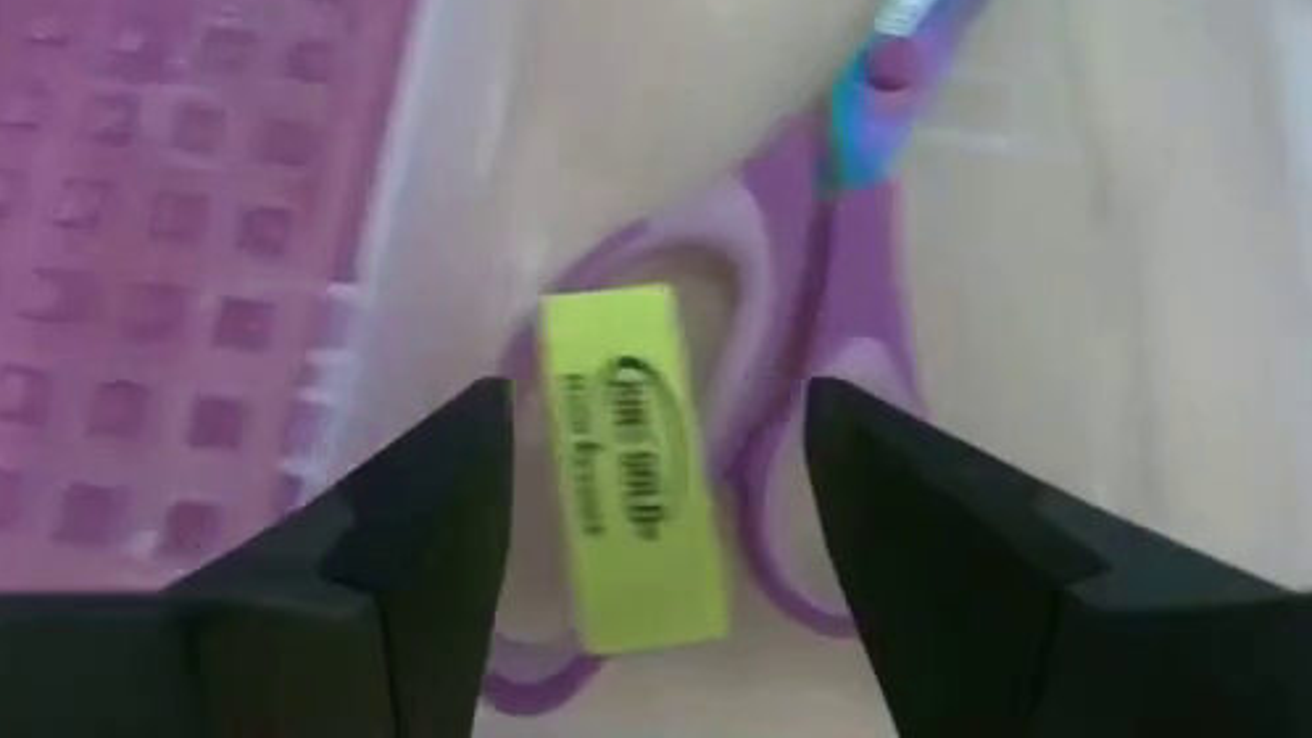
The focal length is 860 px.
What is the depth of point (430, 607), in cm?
7.1
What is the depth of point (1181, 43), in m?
0.166
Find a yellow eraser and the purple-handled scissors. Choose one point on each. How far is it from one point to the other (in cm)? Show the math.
Yellow eraser: at (646, 562), depth ≈ 11.4 cm
Purple-handled scissors: at (794, 220), depth ≈ 13.9 cm
Offset across the image ≈ 5.4 cm
Depth offset = 13.9 - 11.4 = 2.5 cm
Distance = sqrt(offset across the image^2 + depth offset^2) = sqrt(5.4^2 + 2.5^2) = 6.0 cm
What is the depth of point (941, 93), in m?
0.159
